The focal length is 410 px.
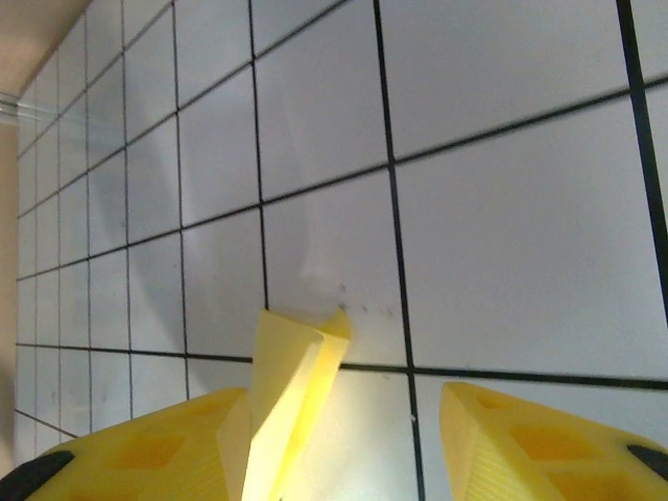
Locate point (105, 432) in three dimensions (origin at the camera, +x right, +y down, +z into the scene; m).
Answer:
(-0.040, 0.031, 0.071)

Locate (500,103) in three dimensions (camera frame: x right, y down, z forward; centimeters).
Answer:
(7.0, -6.3, 17.1)

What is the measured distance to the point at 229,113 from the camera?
29.4cm

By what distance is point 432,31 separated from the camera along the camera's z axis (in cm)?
19.2

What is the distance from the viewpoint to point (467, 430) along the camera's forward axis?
7.4cm

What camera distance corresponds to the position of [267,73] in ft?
0.877

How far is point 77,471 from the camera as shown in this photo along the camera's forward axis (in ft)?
0.197

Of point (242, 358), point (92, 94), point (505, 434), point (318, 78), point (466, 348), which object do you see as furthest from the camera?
point (92, 94)

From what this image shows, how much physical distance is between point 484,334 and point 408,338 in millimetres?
37

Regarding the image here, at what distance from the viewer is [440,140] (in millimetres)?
188

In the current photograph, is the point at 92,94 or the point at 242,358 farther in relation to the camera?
the point at 92,94

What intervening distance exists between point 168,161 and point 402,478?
29.6 centimetres

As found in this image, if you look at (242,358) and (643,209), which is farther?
(242,358)

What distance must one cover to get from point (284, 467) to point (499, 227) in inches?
7.00

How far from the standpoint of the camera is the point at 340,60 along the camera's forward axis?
228 millimetres

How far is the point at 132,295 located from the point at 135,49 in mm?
239

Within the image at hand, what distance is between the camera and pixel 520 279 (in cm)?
16.4
